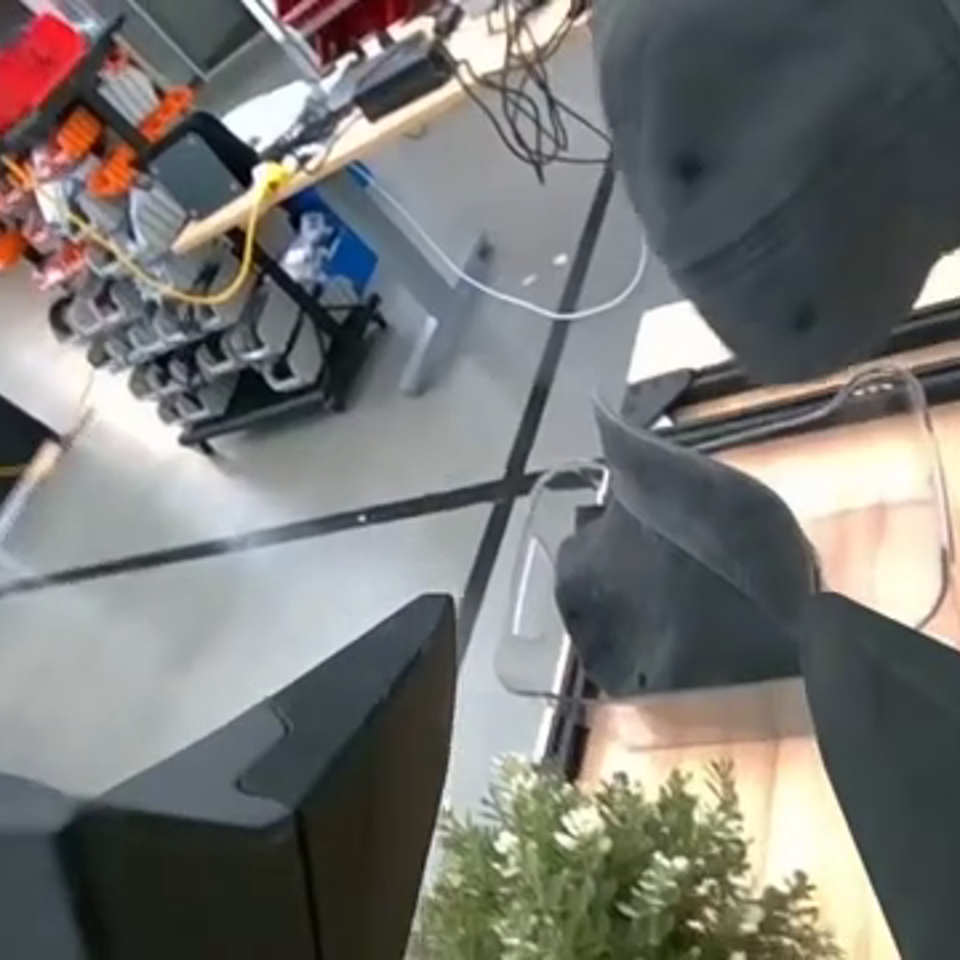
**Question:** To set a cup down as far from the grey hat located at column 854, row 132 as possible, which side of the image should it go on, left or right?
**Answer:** left

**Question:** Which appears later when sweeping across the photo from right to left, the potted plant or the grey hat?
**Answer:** the potted plant

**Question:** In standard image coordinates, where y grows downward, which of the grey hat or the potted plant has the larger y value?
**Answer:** the potted plant

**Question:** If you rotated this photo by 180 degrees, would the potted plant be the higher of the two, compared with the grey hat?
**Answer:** yes

